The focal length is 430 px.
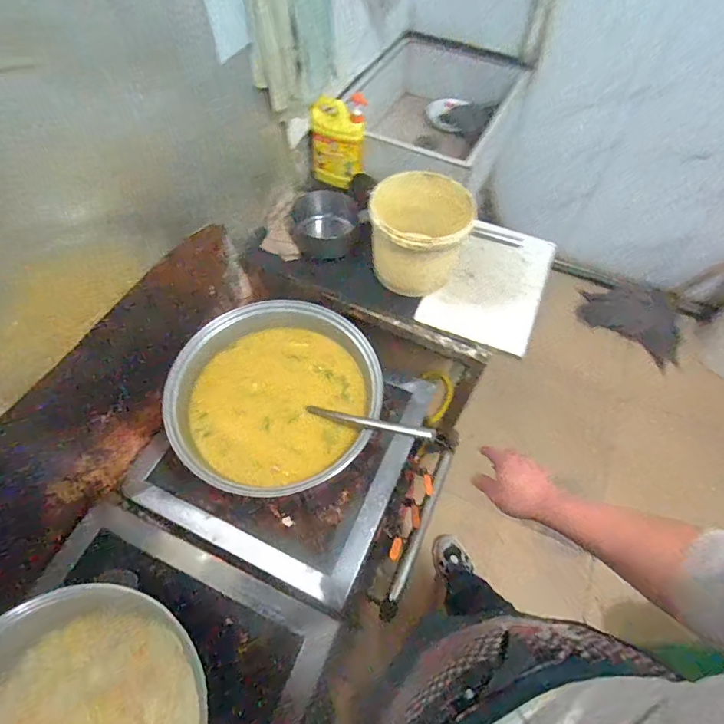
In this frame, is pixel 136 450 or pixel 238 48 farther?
pixel 136 450

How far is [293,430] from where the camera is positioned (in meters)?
0.96

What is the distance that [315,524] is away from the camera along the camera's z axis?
3.365 feet

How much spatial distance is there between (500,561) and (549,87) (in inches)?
65.04

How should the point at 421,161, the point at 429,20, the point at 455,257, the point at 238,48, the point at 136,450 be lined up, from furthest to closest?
1. the point at 429,20
2. the point at 421,161
3. the point at 455,257
4. the point at 136,450
5. the point at 238,48

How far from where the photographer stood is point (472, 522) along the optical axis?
1.52 metres

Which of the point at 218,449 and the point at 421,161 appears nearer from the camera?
the point at 218,449

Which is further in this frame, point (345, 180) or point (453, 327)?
point (345, 180)

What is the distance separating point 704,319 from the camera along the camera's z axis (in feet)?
6.38

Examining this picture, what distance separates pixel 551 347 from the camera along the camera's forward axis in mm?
2152

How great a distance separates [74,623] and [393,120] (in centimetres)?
198.0

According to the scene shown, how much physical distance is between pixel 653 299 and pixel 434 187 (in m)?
1.55

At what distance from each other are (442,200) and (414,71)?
3.238 ft

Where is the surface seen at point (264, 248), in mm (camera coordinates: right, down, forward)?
(-268, -313, 1201)

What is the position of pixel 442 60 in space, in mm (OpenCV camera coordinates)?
(303, -1139, 1642)

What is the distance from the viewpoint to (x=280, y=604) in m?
0.89

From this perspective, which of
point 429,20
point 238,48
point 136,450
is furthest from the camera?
point 429,20

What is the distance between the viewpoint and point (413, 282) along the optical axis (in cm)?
110.6

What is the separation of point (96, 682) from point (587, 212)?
6.834ft

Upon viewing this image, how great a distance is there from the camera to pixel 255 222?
3.859ft

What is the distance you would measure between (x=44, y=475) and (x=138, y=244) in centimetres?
50.2

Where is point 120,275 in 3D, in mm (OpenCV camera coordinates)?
(-482, -172, 865)

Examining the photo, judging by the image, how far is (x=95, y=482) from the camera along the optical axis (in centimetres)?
95.7
